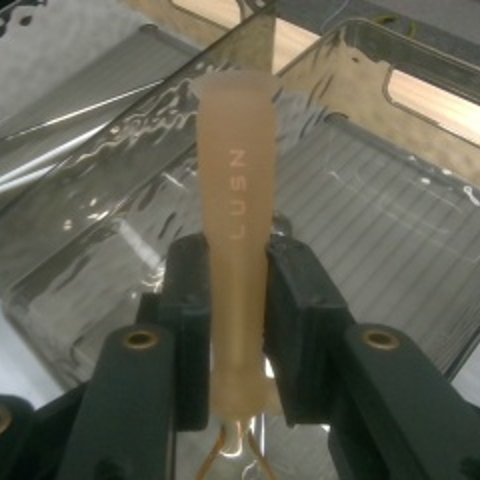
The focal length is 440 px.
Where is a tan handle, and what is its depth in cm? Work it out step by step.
Location: (237, 121)
Edge pixels: (236, 73), (236, 419)
Size in pixels = 419 − 73 = 346 px
Physical size ≈ 6.9 cm
Depth = focal length × physical size ÷ size in pixels = 440 × 6.9 ÷ 346 = 8.8 cm
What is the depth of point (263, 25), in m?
0.286
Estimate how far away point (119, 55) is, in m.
0.389
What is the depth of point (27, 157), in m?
0.333
